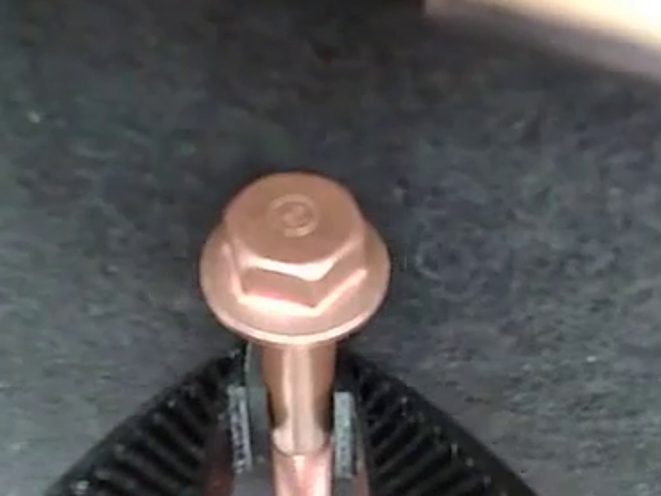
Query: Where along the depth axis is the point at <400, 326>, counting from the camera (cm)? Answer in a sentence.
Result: Measured from the camera, the point at <400, 326> is 11.5 centimeters away.
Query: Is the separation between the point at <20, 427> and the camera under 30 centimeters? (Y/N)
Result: Y
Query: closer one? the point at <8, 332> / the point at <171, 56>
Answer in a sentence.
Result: Checking the point at <8, 332> against the point at <171, 56>, the one with less depth is the point at <171, 56>.
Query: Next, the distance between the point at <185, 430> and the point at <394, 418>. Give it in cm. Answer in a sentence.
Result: Going straight from the point at <185, 430> to the point at <394, 418> covers 2.8 centimeters.
